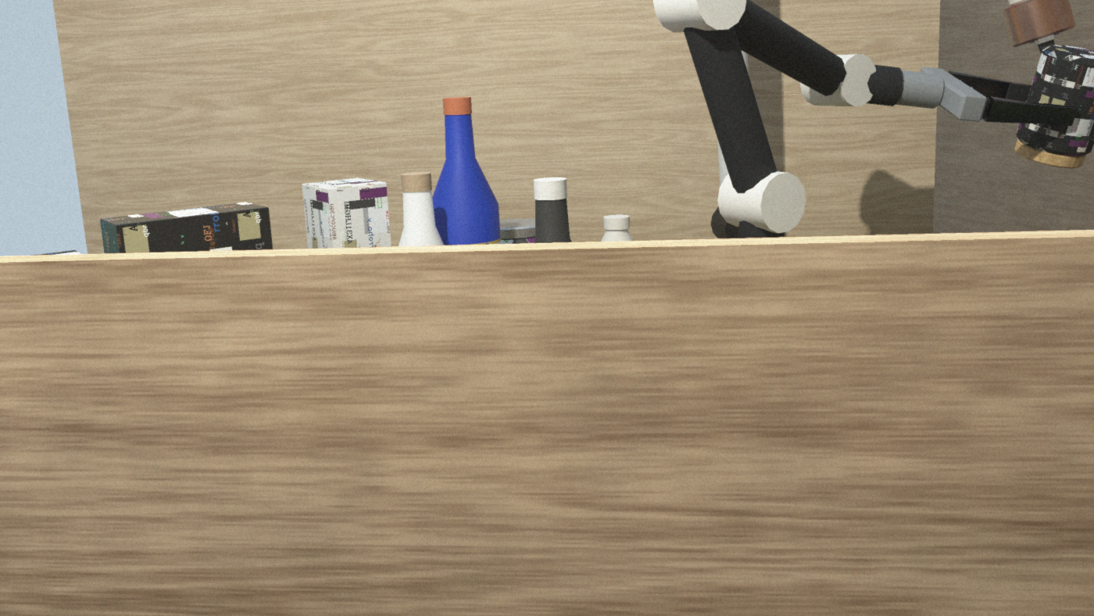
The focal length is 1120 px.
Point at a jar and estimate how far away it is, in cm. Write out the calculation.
Pixel: (1063, 87)
Edge pixels: (1049, 165), (1073, 47)
Span in pixels = √((1073 − 1049)² + (165 − 47)²) = 120 px
Actual span ≈ 13.9 cm
Depth = focal length × actual span / span in pixels = 1120 × 13.9 / 120 = 129.7 cm
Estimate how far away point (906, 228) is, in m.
1.612
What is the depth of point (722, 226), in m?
1.453
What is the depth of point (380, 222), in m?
1.281
